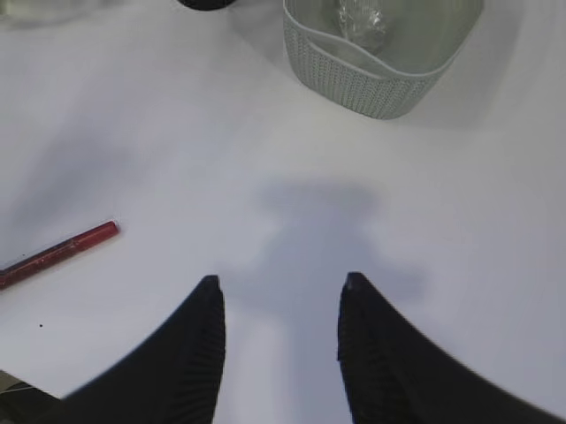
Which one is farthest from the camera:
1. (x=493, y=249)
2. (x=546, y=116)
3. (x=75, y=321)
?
(x=546, y=116)

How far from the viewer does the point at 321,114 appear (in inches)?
16.63

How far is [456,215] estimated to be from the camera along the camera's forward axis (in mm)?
388

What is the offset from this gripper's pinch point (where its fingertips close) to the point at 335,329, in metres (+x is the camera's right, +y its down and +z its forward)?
(0.042, 0.082, 0.228)

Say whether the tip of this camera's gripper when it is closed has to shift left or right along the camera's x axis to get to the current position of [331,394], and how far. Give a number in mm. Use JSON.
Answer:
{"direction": "right", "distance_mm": 37}

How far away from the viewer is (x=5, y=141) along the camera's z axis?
1.322 ft

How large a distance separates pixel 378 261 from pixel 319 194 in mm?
78

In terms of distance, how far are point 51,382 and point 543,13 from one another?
589 millimetres

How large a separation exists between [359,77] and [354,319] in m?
0.29

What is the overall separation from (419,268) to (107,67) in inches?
13.91

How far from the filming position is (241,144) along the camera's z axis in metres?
0.41

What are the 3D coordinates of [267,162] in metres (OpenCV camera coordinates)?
(-0.016, -0.031, 0.402)

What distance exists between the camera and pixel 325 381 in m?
0.34

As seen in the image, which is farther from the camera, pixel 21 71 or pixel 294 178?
pixel 21 71

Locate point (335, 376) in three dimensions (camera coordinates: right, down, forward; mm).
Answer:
(39, 140, 337)

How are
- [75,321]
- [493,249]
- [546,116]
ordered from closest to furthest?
[75,321] → [493,249] → [546,116]

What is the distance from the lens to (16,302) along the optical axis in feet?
1.15

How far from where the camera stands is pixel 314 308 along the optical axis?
0.35m

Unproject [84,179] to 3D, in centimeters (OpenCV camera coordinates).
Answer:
(-17.9, -1.4, 39.1)

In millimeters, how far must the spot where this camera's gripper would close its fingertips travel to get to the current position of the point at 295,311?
243

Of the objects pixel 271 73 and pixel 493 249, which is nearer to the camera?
pixel 493 249

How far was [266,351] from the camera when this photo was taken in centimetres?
34.2

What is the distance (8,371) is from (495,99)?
1.606 ft

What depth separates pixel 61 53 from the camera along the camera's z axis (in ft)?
1.44

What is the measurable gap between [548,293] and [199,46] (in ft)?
1.30

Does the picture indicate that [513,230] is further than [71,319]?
Yes

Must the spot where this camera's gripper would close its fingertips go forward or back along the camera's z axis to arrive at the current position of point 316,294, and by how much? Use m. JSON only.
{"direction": "forward", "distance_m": 0.238}
